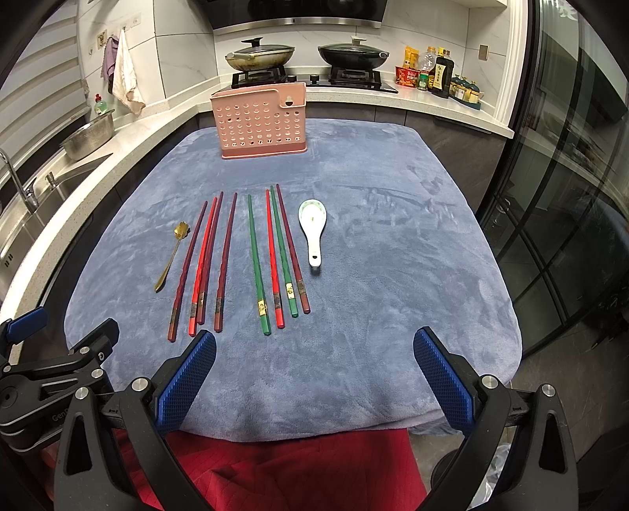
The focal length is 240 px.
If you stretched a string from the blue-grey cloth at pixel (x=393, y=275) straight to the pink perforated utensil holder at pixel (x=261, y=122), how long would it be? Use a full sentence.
The blue-grey cloth at pixel (x=393, y=275) and the pink perforated utensil holder at pixel (x=261, y=122) sit about 0.371 m from each other.

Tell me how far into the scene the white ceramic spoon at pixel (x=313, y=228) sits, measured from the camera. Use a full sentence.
The white ceramic spoon at pixel (x=313, y=228) lies at roughly 0.318 m from the camera.

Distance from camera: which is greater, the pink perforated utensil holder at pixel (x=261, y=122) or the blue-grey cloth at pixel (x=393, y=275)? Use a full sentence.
Looking at the pink perforated utensil holder at pixel (x=261, y=122) and the blue-grey cloth at pixel (x=393, y=275), the one further back is the pink perforated utensil holder.

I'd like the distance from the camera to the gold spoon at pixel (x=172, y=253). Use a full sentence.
From where the picture was taken, the gold spoon at pixel (x=172, y=253) is about 0.304 m away.

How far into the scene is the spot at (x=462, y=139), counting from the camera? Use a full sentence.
The distance from the camera to the spot at (x=462, y=139) is 0.775 m.

